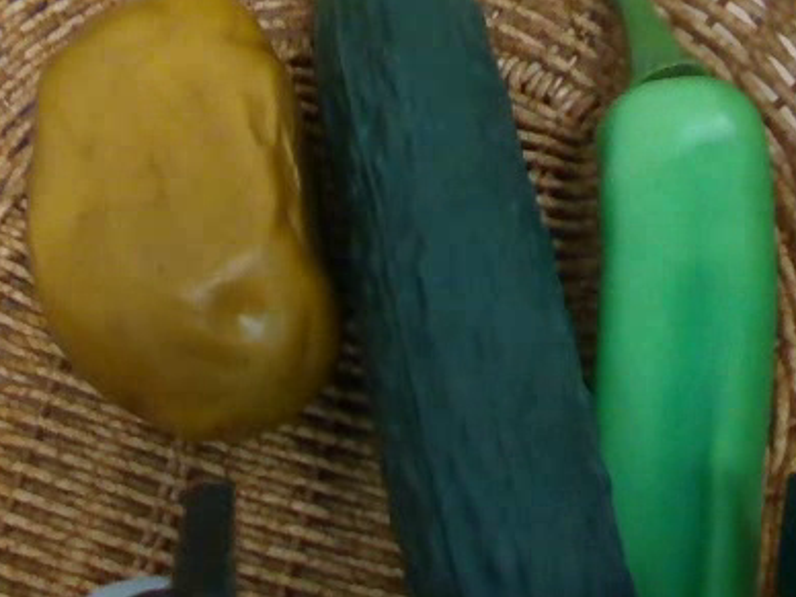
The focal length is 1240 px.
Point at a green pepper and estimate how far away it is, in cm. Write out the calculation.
Position in the image: (690, 355)
Endpoints: (599, 312), (776, 289)
Span in pixels = sqrt((776 - 599)^2 + (312 - 289)^2) = 178 px
True span: about 3.2 cm
Distance = focal length * true span / span in pixels = 1240 * 3.2 / 178 = 22.3 cm
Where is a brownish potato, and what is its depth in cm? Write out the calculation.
Position in the image: (181, 210)
Endpoints: (127, 3), (212, 440)
Span in pixels = sqrt((212 - 127)^2 + (440 - 3)^2) = 445 px
True span: about 9.2 cm
Distance = focal length * true span / span in pixels = 1240 * 9.2 / 445 = 25.6 cm
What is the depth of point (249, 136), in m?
0.24
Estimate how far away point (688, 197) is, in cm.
23.2
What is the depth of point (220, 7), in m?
0.26
